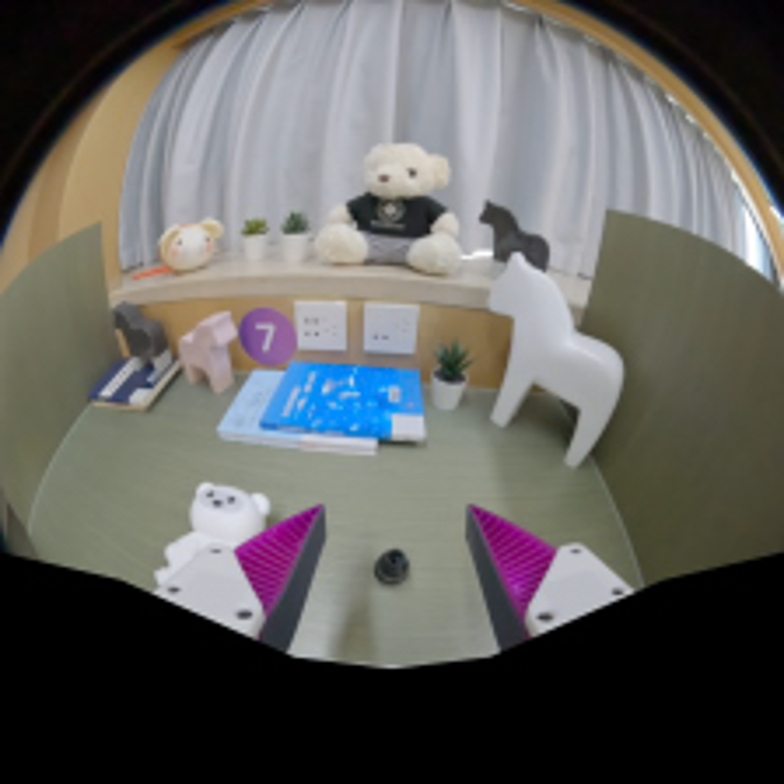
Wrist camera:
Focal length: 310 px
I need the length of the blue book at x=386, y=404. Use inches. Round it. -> Probably 9 inches.
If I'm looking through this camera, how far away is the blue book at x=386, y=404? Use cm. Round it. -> It's roughly 46 centimeters from the lens.
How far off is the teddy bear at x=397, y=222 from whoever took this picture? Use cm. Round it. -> I'd say 47 centimeters.
